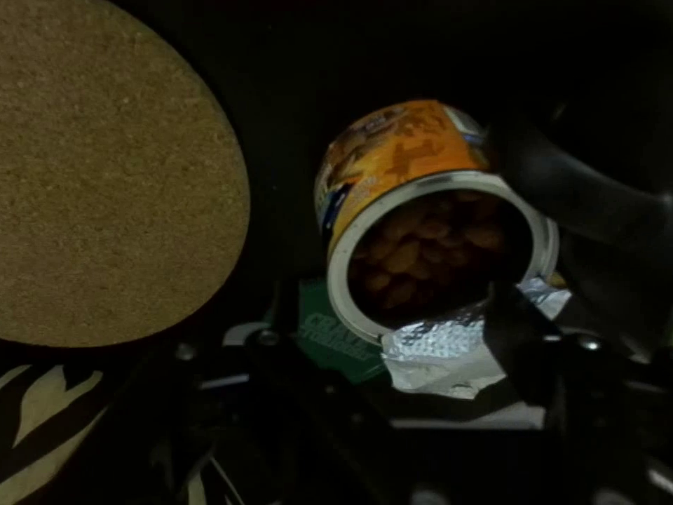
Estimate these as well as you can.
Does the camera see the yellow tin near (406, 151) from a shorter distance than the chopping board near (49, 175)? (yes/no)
Yes
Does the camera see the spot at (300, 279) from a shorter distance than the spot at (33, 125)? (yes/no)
No
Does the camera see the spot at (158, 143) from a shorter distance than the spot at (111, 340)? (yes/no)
Yes
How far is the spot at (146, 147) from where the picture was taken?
Around 19.9 cm
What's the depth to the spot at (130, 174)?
Around 20.5 cm
